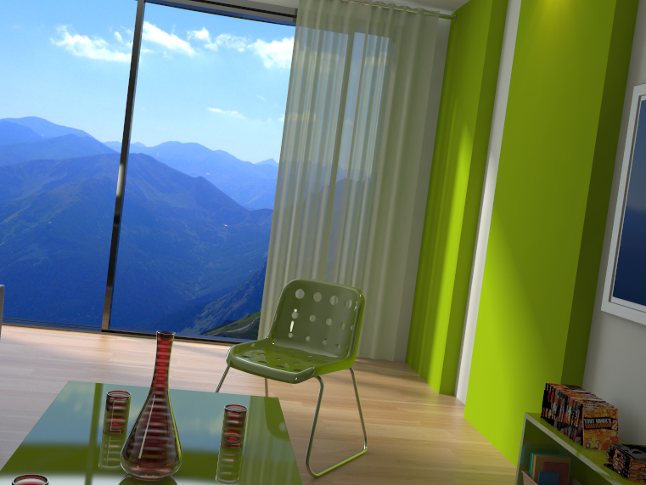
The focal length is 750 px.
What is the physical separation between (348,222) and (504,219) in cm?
160

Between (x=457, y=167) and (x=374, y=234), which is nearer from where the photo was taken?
(x=457, y=167)

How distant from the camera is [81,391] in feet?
9.11

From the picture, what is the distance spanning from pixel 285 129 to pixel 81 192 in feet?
21.9

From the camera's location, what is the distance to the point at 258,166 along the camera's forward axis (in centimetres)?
1159

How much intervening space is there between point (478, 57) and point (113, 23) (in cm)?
770

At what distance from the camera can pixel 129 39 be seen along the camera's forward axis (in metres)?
11.2

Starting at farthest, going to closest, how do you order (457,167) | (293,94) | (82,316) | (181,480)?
(82,316) > (293,94) > (457,167) > (181,480)

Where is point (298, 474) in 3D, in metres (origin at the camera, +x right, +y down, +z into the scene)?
(-0.07, 0.68, 2.22)

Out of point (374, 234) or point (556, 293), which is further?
point (374, 234)

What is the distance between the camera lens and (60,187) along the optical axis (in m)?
11.1

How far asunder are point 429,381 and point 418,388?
0.18m

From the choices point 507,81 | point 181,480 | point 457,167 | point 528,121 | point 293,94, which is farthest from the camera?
point 293,94

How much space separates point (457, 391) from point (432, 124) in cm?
201

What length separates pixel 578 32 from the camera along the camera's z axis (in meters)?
3.46

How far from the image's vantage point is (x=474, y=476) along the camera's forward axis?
3.39 meters

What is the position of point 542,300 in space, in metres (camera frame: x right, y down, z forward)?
(1.03, 0.27, 3.50)

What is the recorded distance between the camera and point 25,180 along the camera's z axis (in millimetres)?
10882

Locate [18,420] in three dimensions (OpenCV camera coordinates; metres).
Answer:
(-1.36, 0.80, 3.40)

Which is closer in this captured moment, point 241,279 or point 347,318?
point 347,318

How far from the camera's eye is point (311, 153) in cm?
541

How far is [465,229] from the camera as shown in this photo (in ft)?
15.7

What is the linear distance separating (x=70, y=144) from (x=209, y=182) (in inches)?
80.9
